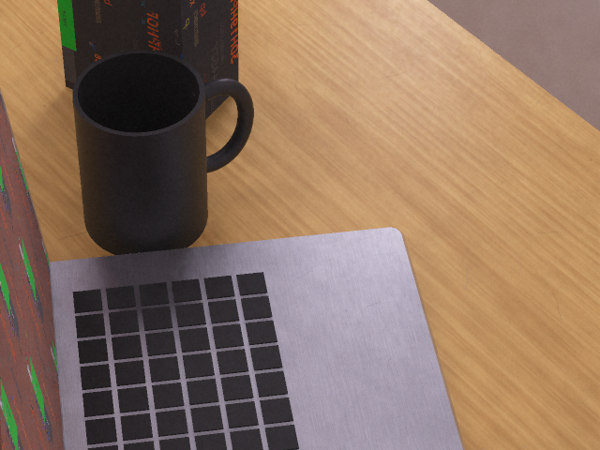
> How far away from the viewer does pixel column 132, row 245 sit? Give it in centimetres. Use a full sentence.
In camera coordinates, pixel column 132, row 245 has a depth of 102.3 centimeters.
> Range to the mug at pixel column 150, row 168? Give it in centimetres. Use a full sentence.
Measured from the camera, the mug at pixel column 150, row 168 is 98.0 centimeters away.
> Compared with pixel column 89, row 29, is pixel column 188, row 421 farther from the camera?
no
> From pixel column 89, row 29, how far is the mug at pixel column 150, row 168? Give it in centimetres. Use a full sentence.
A string stretched from pixel column 89, row 29 to the mug at pixel column 150, row 168 would measure 15.2 centimeters.
